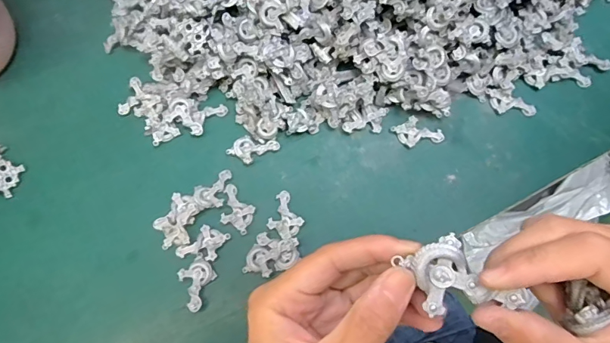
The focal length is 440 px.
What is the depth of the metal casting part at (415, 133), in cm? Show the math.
Edge pixels: (390, 128), (444, 139)
Actual span: about 5.5 cm
Span in pixels = sqrt((444 - 390)^2 + (139 - 128)^2) = 55 px
Depth = focal length * actual span / span in pixels = 440 * 5.5 / 55 = 44.0 cm
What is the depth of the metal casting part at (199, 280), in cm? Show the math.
Edge pixels: (201, 254), (193, 312)
Actual span: about 5.4 cm
Span in pixels = sqrt((201 - 193)^2 + (312 - 254)^2) = 59 px
Depth = focal length * actual span / span in pixels = 440 * 5.4 / 59 = 40.3 cm
